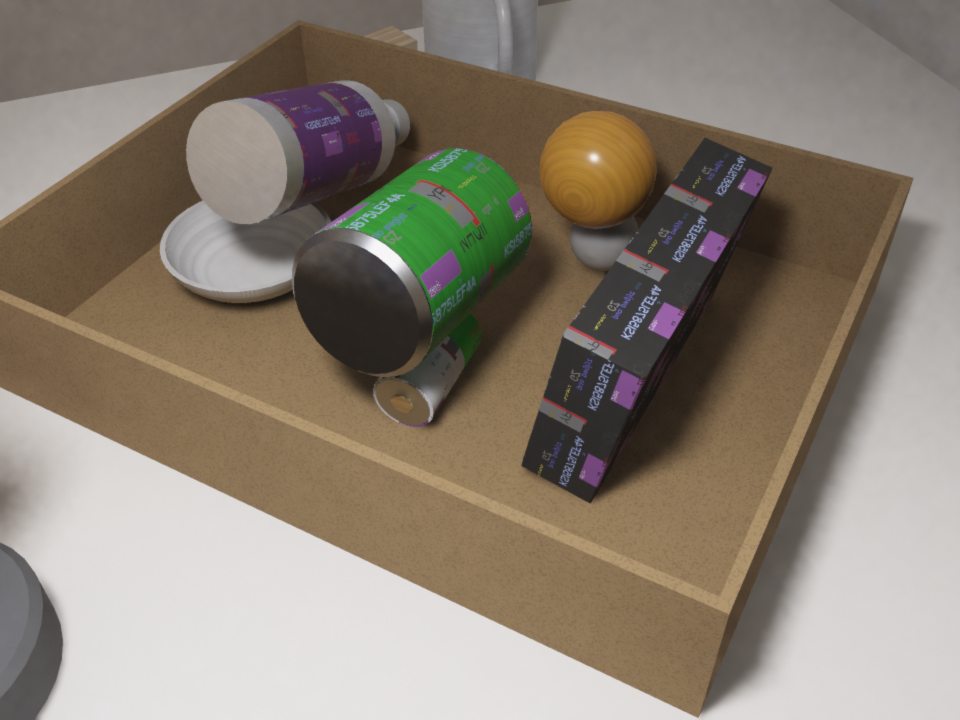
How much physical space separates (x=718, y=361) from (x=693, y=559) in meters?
0.130

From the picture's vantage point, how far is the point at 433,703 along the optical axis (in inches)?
15.88

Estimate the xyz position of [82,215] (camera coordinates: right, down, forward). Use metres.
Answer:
(-0.219, -0.079, 0.556)

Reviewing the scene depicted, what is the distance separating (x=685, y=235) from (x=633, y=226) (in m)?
0.114

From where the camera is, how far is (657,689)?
399 mm

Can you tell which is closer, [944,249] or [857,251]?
[857,251]

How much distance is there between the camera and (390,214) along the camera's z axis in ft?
1.456

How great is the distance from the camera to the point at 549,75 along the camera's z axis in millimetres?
771

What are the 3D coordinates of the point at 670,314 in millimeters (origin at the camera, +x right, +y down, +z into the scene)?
(80, -19, 426)

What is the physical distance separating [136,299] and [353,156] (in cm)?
15.1

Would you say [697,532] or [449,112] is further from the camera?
[449,112]

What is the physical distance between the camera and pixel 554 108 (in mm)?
613

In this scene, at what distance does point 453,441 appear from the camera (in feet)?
1.639

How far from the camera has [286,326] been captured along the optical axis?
0.562 m

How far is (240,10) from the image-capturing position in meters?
1.042

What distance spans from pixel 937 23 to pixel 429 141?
0.395 m

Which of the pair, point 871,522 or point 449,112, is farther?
point 449,112
